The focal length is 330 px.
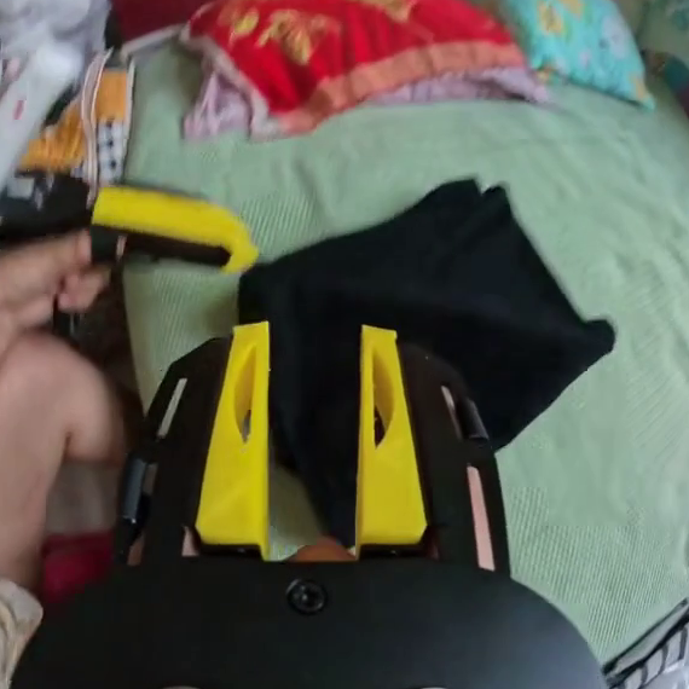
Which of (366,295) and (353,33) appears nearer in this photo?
(366,295)

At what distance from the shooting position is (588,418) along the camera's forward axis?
26.5cm

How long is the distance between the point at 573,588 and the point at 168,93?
74.7 centimetres

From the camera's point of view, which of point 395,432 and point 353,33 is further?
point 353,33

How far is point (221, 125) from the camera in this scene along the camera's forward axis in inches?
13.42

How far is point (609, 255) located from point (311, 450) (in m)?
0.407

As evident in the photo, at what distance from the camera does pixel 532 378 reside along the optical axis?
0.263 meters

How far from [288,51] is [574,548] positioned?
2.015 ft

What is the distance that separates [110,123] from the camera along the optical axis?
33.7 centimetres

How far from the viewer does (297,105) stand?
14.02 inches

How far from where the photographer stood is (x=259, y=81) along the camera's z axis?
0.328 meters

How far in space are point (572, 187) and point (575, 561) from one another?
0.439 meters

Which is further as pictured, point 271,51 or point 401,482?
point 271,51

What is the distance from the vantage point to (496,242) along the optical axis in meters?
0.294

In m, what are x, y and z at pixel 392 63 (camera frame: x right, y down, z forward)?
(0.071, -0.375, 0.357)

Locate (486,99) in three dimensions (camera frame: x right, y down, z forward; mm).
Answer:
(228, -376, 417)

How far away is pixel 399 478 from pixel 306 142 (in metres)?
0.393

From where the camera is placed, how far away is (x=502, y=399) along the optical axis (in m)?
0.255

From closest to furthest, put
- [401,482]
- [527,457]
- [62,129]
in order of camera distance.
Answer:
1. [401,482]
2. [527,457]
3. [62,129]

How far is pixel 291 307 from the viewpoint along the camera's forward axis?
26.4cm

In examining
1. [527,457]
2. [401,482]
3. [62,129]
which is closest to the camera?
[401,482]

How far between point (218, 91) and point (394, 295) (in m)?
0.338

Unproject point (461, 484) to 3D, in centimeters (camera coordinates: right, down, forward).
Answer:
(2.6, 3.1, 6.9)
